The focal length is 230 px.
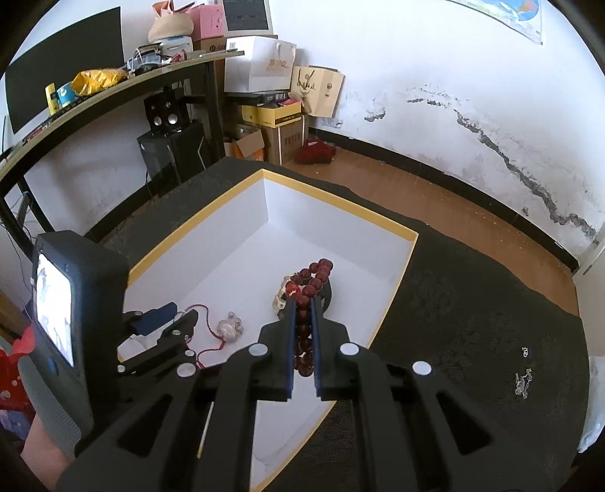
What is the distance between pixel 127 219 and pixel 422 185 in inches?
71.82

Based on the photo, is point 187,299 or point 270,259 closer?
point 187,299

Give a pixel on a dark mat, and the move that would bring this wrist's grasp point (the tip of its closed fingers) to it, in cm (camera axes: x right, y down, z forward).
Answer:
(473, 322), offset (26.5, 8.1, 15.1)

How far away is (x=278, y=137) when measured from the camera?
4.031ft

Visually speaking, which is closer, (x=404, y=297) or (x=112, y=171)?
(x=404, y=297)

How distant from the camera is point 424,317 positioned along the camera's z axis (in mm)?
293

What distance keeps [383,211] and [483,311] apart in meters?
0.278

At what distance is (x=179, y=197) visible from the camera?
46.0 centimetres

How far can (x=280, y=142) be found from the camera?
1258mm

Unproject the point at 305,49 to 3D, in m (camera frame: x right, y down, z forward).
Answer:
(0.008, -1.341, 1.138)

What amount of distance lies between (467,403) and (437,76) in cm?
149.8

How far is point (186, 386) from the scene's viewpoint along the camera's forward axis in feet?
0.186

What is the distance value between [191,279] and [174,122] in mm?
887

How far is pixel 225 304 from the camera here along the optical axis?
0.983 feet

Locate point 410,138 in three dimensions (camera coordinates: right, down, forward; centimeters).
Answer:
(68.2, -69.7, 125.4)

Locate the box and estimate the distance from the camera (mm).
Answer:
(393, 265), 295 mm

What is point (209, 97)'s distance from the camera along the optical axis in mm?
714

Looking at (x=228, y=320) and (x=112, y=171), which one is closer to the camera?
(x=228, y=320)

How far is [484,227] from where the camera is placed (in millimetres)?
1089
